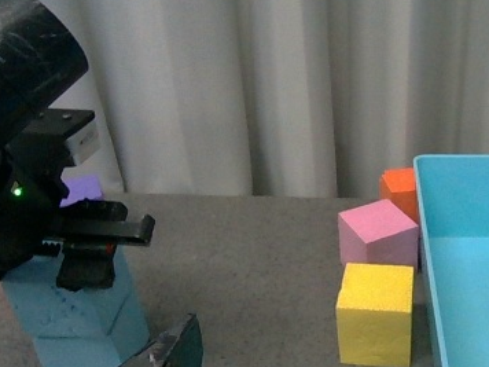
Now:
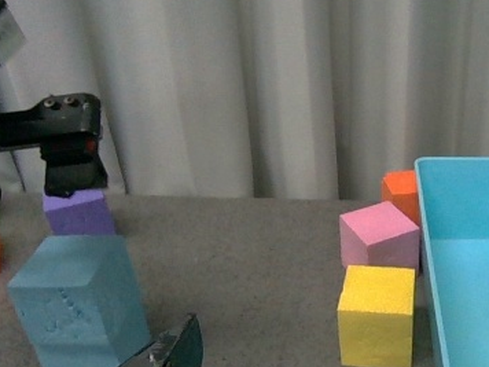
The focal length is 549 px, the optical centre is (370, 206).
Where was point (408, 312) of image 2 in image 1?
[407, 310]
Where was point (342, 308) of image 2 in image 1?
[341, 306]
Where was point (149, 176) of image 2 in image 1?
[147, 174]
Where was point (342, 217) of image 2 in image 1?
[341, 215]
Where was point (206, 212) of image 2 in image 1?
[205, 210]
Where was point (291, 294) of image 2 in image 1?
[290, 292]
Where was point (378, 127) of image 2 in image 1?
[377, 125]
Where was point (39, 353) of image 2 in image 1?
[37, 352]
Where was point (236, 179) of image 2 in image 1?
[235, 177]
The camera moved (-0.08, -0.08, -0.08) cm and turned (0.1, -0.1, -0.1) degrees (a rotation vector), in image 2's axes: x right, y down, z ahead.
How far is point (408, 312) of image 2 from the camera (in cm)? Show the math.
Same point in image 1: (407, 310)
Lens distortion: small
With the camera's turn undone = (407, 310) rotated by (-0.1, 0.1, 0.1) degrees = (408, 311)
Disparity in y = 311 - 312 = -1 px, too small to triangulate
Depth by eye: about 42.5 cm
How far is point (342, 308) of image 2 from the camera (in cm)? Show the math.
Same point in image 1: (341, 306)
Lens distortion: small
With the camera's turn undone = (341, 306) rotated by (-0.1, 0.1, 0.1) degrees = (342, 307)
Disparity in y = 307 - 308 = -1 px, too small to triangulate
Depth by eye: about 43.0 cm
